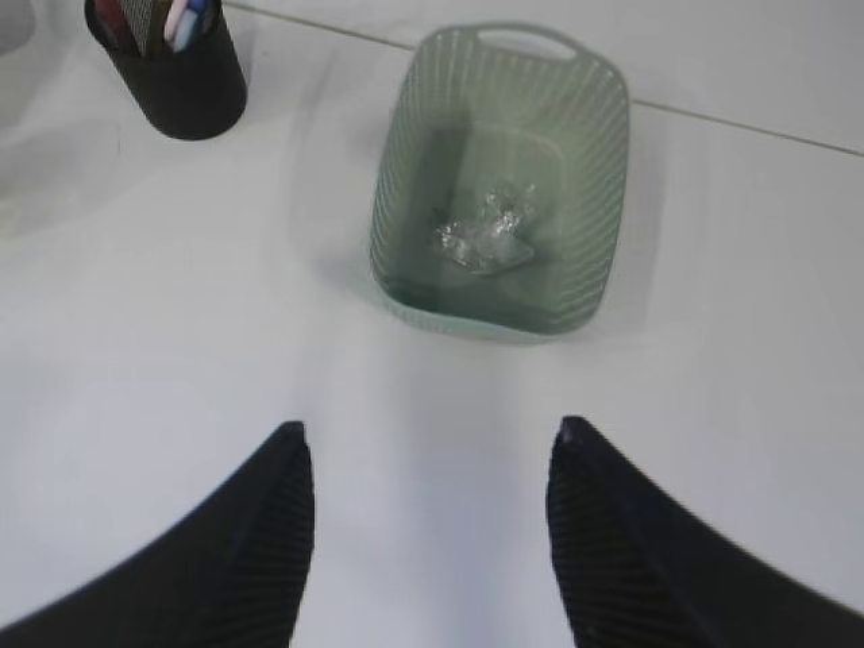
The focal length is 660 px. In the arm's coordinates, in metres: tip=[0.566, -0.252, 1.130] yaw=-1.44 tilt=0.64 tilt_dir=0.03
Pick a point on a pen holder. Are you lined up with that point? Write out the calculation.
Pen holder: pixel (191, 93)
Going straight down, the gripper lands at: (382, 438)
Gap right in the image ≈ -0.131 m
Gap up in the image ≈ 0.232 m
Image right, in the arm's axes = (cos(yaw), sin(yaw)) = (cos(-1.44), sin(-1.44)) = (0.130, -0.991)
Image up, in the arm's axes = (-sin(yaw), cos(yaw)) = (0.991, 0.130)
Move = gap right * image right + gap up * image up = -0.131 * (0.130, -0.991) + 0.232 * (0.991, 0.130) = (0.213, 0.160) m
Target = tip + move = (0.566, -0.252) + (0.213, 0.160) = (0.779, -0.092) m
Distance to move = sqrt(0.213^2 + 0.160^2) = 0.266 m
Lined up (within 0.02 m)? 0.266 >= 0.02, so no
